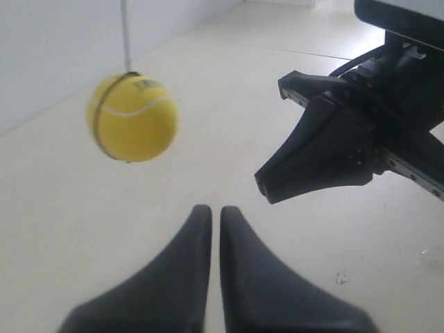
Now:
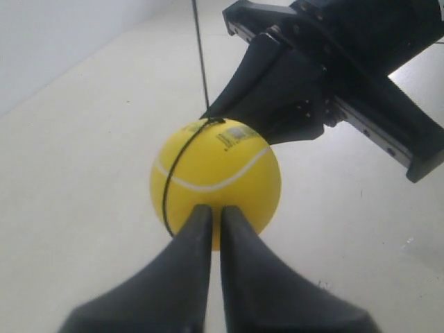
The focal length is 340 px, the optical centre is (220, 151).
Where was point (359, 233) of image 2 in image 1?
[380, 239]
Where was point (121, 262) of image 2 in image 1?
[167, 232]
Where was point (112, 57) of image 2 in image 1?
[168, 57]
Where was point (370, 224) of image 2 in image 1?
[390, 233]
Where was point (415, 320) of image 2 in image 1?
[420, 317]
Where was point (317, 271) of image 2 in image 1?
[337, 265]
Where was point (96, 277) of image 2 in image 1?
[145, 241]
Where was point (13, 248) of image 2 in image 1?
[77, 208]
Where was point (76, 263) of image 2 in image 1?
[129, 227]
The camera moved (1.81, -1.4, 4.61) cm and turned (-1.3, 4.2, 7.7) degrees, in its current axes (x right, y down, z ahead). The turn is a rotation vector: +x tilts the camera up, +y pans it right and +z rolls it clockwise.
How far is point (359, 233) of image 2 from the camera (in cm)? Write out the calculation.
Match in image 1: (380, 239)
Lens distortion: small
Without the rotation = (380, 239) rotated by (1.3, -4.2, -7.7) degrees = (359, 208)
Parallax in y = 208 - 233 = -25 px
Pixels from centre = 208 - 151 = 57 px
Depth = (focal length * move down - pixels from centre * move ahead) / parallax = (340 * (-1.4) - 57 * 4.61) / (-25) = (-476 - 262.77) / (-25) = -738.77 / (-25) = 29.6 cm
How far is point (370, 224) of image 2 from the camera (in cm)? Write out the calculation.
Match in image 1: (390, 233)
Lens distortion: small
Without the rotation = (390, 233) rotated by (1.3, -4.2, -7.7) degrees = (368, 201)
Parallax in y = 201 - 224 = -23 px
Pixels from centre = 201 - 151 = 50 px
Depth = (focal length * move down - pixels from centre * move ahead) / parallax = (340 * (-1.4) - 50 * 4.61) / (-23) = (-476 - 230.5) / (-23) = -706.5 / (-23) = 30.7 cm
